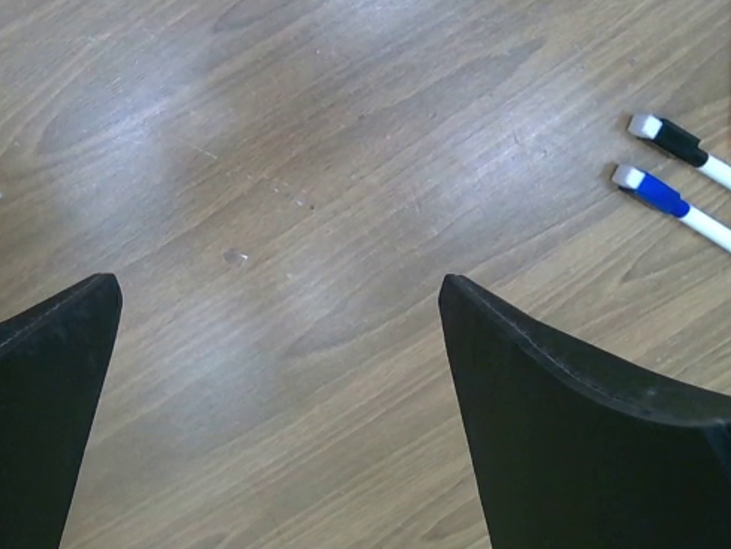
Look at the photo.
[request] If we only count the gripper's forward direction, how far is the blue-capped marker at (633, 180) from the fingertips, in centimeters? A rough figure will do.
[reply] 11
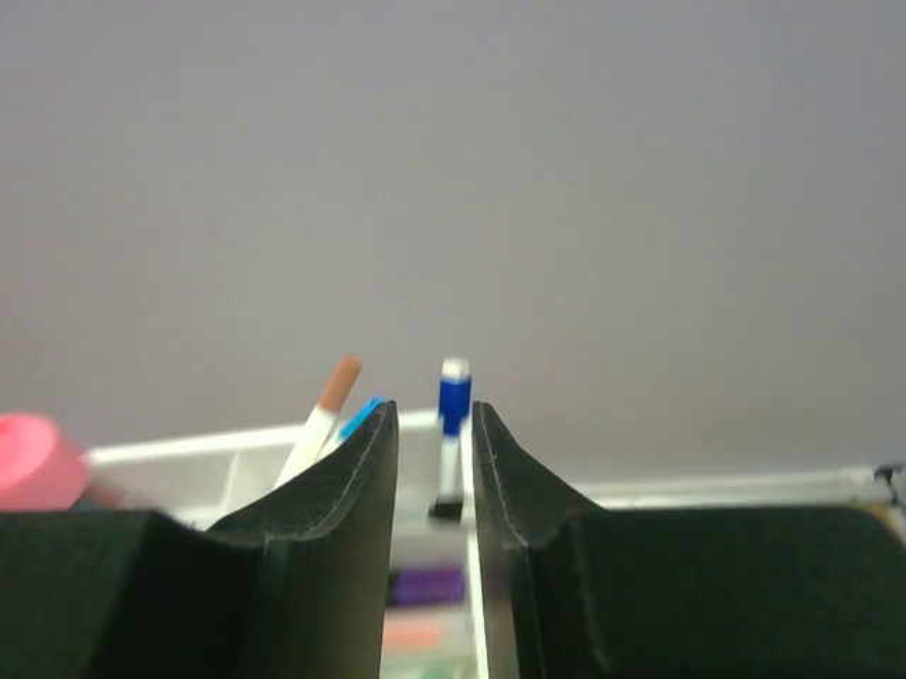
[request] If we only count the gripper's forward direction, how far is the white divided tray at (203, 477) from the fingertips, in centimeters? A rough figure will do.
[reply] 6
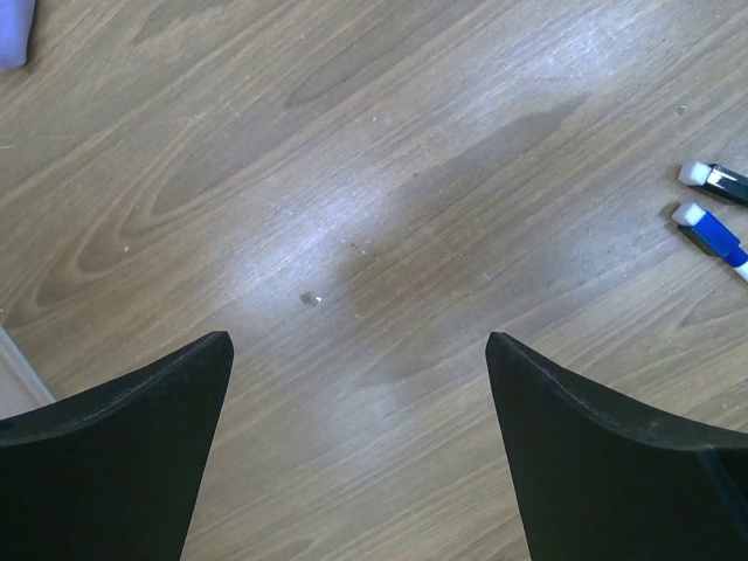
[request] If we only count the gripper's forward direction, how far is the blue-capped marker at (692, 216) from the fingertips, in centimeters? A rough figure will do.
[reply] 9
